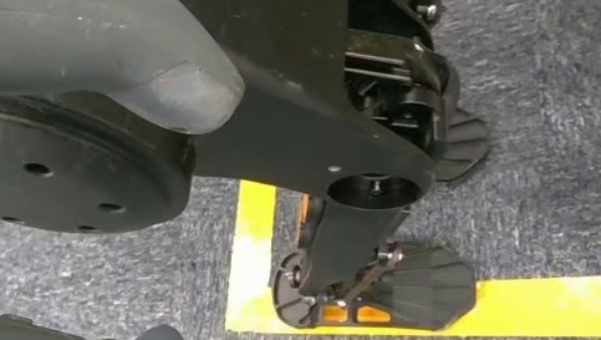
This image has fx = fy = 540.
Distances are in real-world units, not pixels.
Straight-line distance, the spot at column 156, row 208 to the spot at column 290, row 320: 59.9 cm.
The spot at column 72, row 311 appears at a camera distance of 98.4 cm.
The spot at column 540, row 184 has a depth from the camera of 72.7 cm.
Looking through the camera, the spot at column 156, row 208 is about 21.2 cm away.
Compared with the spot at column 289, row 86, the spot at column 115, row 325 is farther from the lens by 70.0 cm.
